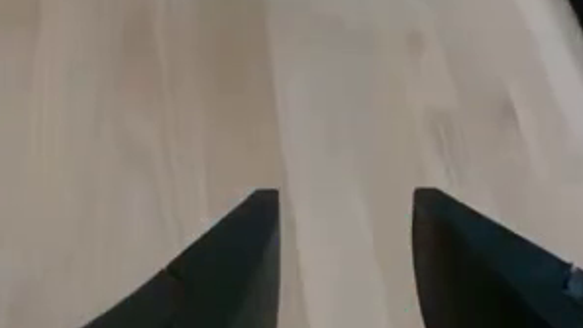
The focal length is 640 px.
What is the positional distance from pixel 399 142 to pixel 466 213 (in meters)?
0.31

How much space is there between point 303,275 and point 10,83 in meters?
0.18

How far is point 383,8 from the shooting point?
1.526 ft

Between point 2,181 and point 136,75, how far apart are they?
3.70 inches

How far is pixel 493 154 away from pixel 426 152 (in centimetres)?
5.4

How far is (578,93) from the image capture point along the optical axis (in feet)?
1.65

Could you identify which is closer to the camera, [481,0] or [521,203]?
[521,203]

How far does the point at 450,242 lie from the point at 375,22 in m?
0.39

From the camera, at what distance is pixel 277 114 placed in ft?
1.25

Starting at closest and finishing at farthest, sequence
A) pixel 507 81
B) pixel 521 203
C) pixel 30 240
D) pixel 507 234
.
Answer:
1. pixel 507 234
2. pixel 30 240
3. pixel 521 203
4. pixel 507 81

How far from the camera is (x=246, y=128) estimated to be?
1.202 feet

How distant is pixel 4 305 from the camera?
0.904ft

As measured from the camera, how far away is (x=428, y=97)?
43.6 centimetres

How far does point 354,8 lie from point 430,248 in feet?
1.25

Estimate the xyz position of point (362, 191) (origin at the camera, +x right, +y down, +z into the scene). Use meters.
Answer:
(0.041, 0.015, 0.376)

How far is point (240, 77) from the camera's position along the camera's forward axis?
38.4 centimetres

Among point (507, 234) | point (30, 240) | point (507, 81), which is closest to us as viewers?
point (507, 234)

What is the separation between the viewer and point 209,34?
391 millimetres

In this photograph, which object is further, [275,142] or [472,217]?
[275,142]

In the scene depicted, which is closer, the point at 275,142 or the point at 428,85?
the point at 275,142

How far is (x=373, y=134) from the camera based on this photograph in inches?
15.78

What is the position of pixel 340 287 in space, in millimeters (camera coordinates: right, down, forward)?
(26, 64, 340)

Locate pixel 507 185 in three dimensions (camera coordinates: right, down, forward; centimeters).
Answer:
(14.1, 1.3, 42.2)
